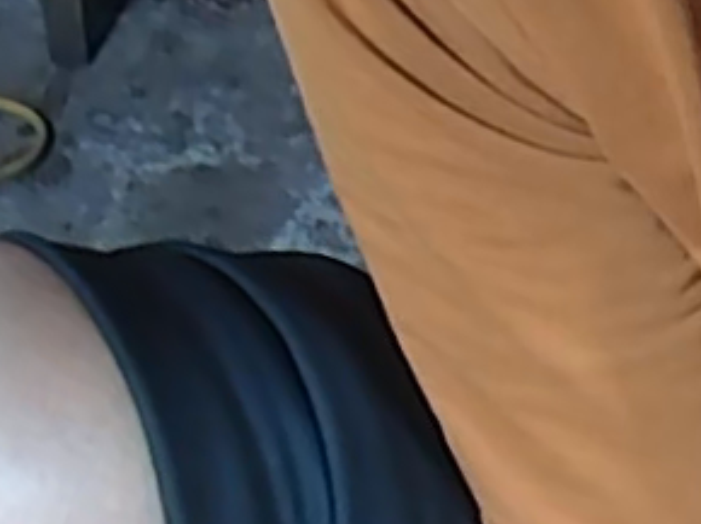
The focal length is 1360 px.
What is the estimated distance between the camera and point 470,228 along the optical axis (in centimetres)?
25.1

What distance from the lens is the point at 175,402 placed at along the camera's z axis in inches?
10.50

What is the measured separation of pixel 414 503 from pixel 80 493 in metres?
0.075

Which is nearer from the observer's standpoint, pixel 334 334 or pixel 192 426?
pixel 192 426

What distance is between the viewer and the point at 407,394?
0.992 feet

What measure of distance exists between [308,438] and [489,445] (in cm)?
3.9

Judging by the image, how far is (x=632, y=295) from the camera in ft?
0.819

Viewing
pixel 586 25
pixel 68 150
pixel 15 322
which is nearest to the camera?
pixel 586 25

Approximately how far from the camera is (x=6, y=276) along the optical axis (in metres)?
0.271

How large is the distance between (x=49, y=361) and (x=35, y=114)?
0.733 metres

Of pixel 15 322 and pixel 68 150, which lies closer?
pixel 15 322

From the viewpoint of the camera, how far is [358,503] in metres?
0.279

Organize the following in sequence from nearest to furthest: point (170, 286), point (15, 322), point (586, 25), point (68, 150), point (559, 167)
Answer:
point (586, 25), point (559, 167), point (15, 322), point (170, 286), point (68, 150)

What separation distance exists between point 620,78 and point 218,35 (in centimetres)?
83.3

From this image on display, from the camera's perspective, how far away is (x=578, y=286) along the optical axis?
0.814ft

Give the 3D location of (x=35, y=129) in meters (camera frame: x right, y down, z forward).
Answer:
(-0.216, -0.092, 0.945)

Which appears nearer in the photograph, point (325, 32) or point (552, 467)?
point (325, 32)

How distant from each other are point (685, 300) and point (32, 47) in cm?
83.7

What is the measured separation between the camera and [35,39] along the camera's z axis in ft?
3.350

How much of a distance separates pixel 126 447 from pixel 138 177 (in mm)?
677

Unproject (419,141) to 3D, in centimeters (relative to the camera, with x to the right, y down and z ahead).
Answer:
(1.2, -2.2, 24.1)

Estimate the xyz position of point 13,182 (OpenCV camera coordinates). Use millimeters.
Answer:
(-220, -52, 902)

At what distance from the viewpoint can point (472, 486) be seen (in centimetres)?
30.1
